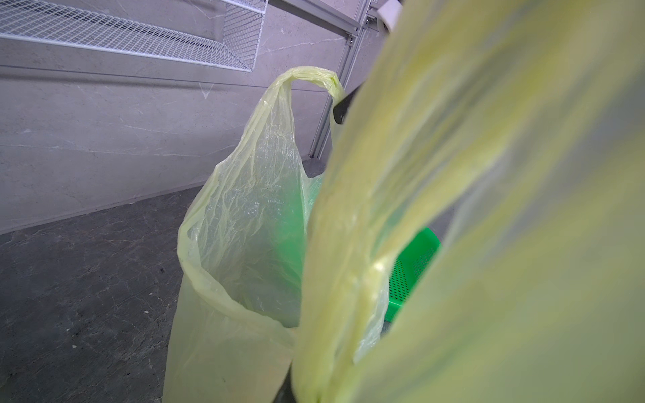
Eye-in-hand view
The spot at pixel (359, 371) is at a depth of 2.4 in.
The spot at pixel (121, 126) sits 15.5 in from the camera.
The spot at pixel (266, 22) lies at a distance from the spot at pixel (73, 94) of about 14.1 in.
